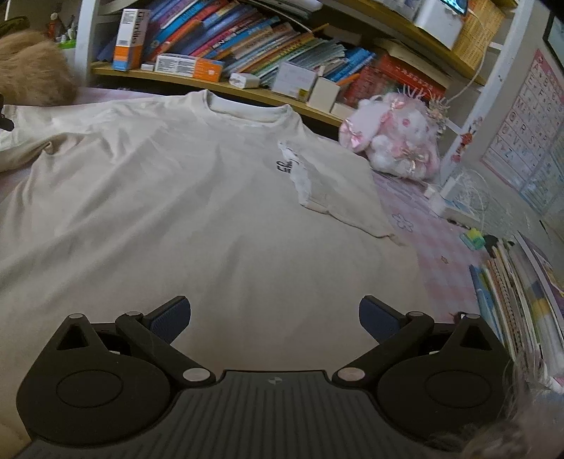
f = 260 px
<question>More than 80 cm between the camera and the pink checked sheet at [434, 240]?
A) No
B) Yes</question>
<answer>A</answer>
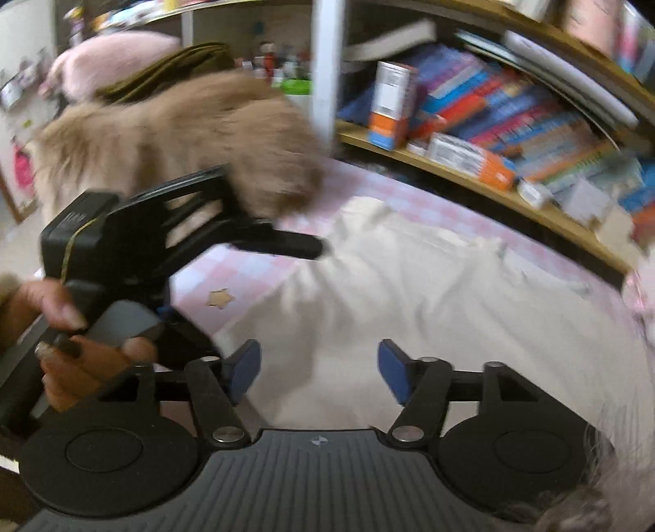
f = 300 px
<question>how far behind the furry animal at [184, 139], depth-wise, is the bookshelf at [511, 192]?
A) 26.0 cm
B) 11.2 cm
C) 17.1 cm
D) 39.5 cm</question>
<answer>B</answer>
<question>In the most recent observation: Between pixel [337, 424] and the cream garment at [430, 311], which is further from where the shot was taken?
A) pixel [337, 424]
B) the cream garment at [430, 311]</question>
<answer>B</answer>
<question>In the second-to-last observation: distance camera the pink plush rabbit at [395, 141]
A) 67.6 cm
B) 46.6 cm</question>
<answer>B</answer>
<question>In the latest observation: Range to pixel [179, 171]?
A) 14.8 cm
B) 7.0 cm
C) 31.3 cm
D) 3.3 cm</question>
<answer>C</answer>
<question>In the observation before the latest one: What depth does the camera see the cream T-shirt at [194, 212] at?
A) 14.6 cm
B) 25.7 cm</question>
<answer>B</answer>
